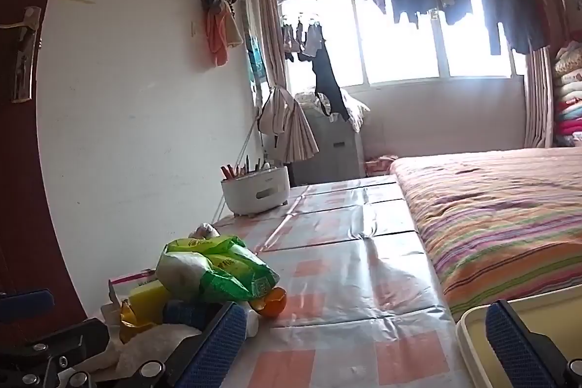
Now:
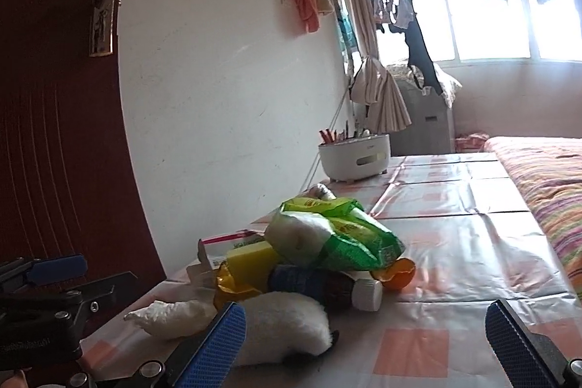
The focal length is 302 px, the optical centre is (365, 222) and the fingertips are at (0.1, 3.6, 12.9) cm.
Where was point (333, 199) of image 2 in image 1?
[216, 237]
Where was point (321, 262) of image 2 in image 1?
[201, 296]
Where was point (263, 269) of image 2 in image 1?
[158, 305]
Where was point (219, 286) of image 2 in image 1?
[123, 322]
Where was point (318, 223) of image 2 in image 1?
[195, 261]
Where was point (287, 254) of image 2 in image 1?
[174, 290]
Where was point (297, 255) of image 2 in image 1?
[181, 292]
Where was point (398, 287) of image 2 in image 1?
[274, 314]
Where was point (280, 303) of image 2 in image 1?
[166, 334]
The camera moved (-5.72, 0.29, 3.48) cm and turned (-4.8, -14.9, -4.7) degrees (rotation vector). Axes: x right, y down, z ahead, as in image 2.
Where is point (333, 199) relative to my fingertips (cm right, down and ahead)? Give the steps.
Match in image 1: (216, 237)
Lens distortion: too large to triangulate
Depth by eye: about 37.9 cm
Right of the camera = (x - centre x) * depth / focal length = (333 - 365) * 37.9 / 302 = -4.0 cm
Down from the camera = (y - centre y) * depth / focal length = (199 - 222) * 37.9 / 302 = -2.9 cm
Offset = (right, down, depth) - fingertips = (-4.0, -2.9, 37.9) - (0.1, 3.6, 12.9) = (-4.1, -6.5, 25.0) cm
Would closing now pinch that exact spot? no
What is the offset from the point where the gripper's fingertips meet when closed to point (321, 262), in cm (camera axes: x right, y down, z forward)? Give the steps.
Match in image 1: (201, 296)
Lens distortion: too large to triangulate
Depth by eye: about 27.8 cm
Right of the camera = (x - centre x) * depth / focal length = (321 - 365) * 27.8 / 302 = -4.1 cm
Down from the camera = (y - centre y) * depth / focal length = (262 - 222) * 27.8 / 302 = 3.7 cm
Offset = (right, down, depth) - fingertips = (-4.1, 3.7, 27.8) - (0.1, 3.6, 12.9) = (-4.2, 0.1, 14.9) cm
Would closing now pinch that exact spot? no
